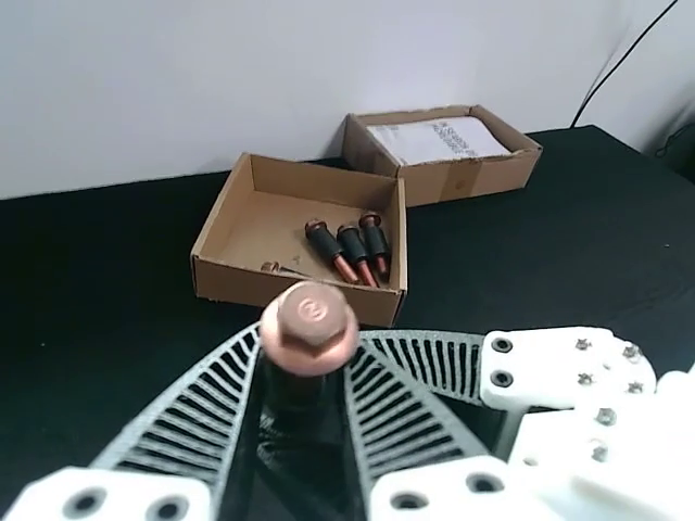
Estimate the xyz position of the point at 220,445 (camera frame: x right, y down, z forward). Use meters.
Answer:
(-0.021, 0.034, 0.089)

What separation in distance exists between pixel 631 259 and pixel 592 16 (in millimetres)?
405

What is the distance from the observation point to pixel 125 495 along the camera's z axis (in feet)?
0.237

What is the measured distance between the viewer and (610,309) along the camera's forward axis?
45.7 cm

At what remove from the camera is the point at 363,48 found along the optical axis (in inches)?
22.06

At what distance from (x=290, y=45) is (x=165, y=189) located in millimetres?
201

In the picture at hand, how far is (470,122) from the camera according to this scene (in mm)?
697

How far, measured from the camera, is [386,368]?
106 mm

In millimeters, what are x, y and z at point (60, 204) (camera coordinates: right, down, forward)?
(-267, -48, 475)

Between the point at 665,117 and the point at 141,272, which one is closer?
the point at 141,272

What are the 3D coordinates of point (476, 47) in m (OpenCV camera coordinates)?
(0.179, -0.270, 0.645)

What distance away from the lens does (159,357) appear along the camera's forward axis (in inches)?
14.54

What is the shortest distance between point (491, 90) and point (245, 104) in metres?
0.380

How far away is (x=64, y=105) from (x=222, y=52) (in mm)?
157

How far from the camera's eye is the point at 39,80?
0.442m

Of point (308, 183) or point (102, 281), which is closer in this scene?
point (102, 281)

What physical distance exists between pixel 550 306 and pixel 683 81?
77.1 cm

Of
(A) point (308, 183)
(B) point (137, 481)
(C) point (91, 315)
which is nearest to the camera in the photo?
(B) point (137, 481)

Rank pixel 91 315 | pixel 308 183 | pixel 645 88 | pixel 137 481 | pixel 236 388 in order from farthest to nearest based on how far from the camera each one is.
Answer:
pixel 645 88 → pixel 308 183 → pixel 91 315 → pixel 236 388 → pixel 137 481

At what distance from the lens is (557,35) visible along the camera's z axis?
2.321 feet

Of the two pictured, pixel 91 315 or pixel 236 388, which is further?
pixel 91 315

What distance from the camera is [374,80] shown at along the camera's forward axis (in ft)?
1.991

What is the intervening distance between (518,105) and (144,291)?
63.7 centimetres
